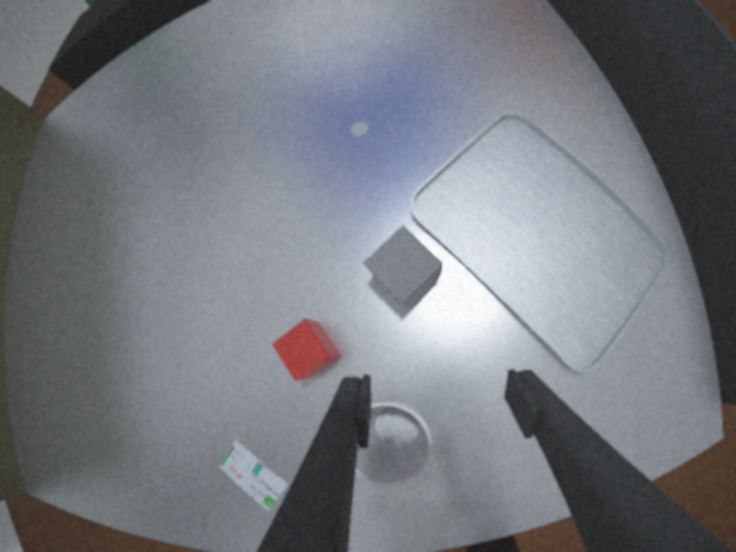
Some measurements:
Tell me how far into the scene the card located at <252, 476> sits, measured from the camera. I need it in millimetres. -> 367
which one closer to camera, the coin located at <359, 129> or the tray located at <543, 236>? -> tray
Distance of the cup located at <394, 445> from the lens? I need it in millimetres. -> 343
